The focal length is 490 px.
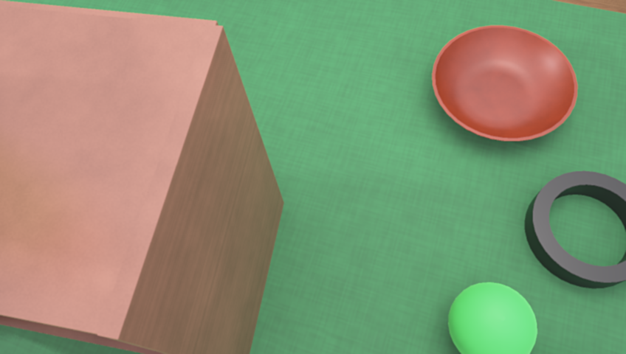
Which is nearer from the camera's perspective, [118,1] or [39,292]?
[39,292]

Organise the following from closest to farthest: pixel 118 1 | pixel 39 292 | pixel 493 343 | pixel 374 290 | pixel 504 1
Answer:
pixel 39 292 < pixel 493 343 < pixel 374 290 < pixel 504 1 < pixel 118 1

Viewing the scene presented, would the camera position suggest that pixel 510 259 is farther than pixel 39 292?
Yes

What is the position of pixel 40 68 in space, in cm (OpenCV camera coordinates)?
(-14.4, -5.8, 25.9)

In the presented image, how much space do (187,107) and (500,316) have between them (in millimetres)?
273

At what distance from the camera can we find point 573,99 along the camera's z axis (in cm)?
47.7

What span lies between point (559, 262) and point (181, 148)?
0.343m

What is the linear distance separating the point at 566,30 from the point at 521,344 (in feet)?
1.210

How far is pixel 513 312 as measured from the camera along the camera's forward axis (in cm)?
36.7

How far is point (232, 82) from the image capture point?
0.289 m

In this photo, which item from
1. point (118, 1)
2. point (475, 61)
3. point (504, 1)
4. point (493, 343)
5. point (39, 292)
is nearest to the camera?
point (39, 292)

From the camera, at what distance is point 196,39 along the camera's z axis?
259 mm

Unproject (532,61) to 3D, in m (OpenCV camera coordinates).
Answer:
(0.233, -0.123, 0.521)

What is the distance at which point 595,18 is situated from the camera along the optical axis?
555mm

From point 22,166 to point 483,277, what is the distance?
37.2 cm

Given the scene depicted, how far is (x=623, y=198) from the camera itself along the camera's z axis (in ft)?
1.442

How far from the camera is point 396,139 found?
20.07 inches

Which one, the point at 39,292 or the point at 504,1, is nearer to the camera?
the point at 39,292

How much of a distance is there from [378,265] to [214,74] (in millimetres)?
264

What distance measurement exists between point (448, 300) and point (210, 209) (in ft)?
0.838

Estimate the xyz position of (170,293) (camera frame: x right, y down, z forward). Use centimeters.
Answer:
(-7.0, 5.7, 24.1)

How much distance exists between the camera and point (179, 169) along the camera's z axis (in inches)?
9.11

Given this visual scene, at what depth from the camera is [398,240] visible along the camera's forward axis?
464 mm
